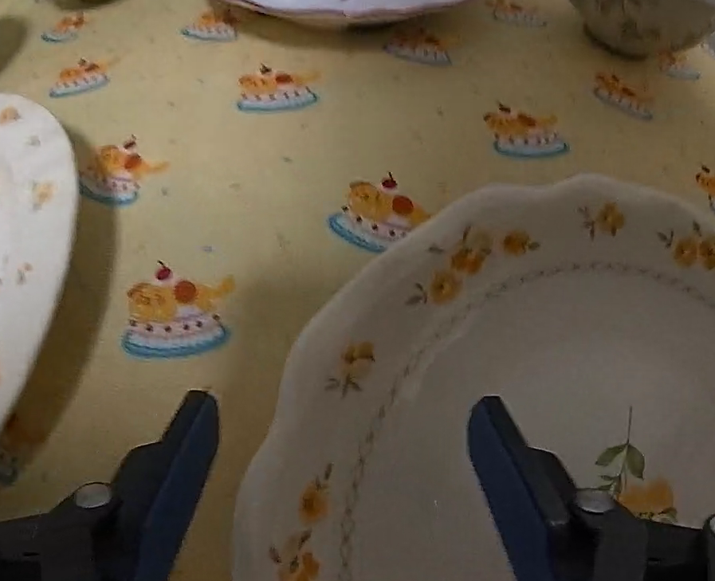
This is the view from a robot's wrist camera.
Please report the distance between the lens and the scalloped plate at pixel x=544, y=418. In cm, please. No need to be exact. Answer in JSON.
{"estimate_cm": 14}
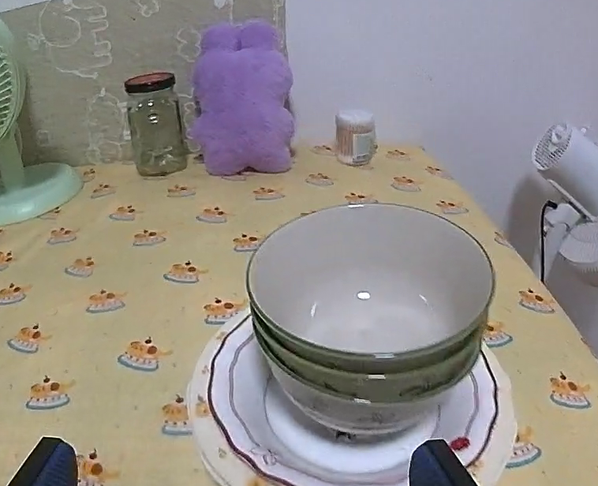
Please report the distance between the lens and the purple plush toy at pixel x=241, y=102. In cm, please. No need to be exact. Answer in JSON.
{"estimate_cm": 63}
